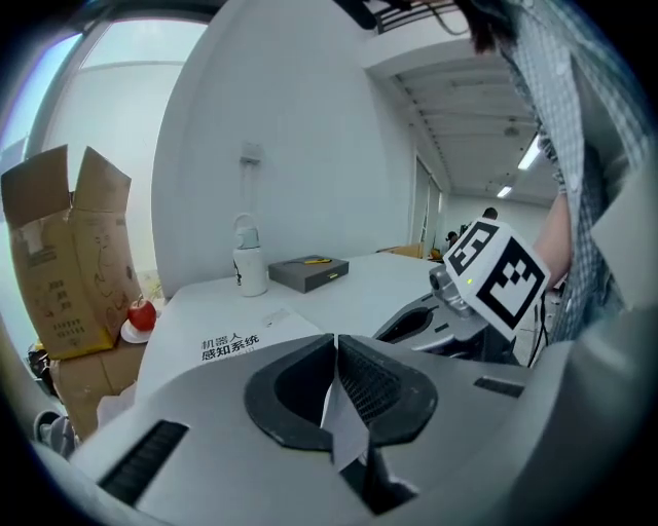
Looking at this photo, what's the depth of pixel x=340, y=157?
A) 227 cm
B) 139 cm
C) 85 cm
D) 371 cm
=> C
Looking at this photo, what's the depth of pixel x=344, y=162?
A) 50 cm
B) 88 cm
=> B
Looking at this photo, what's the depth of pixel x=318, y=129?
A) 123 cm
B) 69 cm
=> B
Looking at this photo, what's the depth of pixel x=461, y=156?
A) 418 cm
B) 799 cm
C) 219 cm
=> C
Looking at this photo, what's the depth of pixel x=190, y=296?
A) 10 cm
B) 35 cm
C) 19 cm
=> B
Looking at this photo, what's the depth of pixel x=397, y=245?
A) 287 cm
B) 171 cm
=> B
